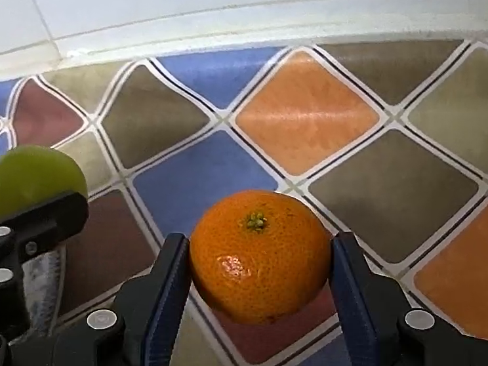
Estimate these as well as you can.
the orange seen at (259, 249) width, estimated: 38 mm
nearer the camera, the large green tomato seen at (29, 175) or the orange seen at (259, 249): The orange
